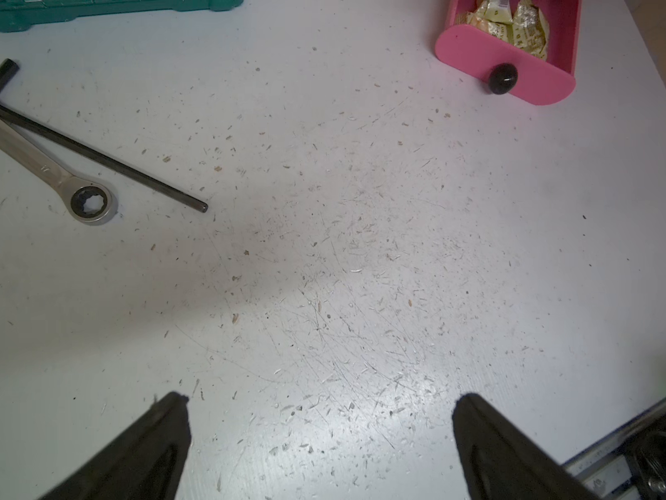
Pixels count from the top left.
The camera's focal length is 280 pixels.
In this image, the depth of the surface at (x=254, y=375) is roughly 0.24 m.
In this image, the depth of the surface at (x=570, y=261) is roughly 0.35 m.
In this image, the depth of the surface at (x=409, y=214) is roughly 0.30 m.
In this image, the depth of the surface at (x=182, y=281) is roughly 0.24 m.
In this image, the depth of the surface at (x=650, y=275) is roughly 0.38 m.
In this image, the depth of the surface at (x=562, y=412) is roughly 0.31 m.
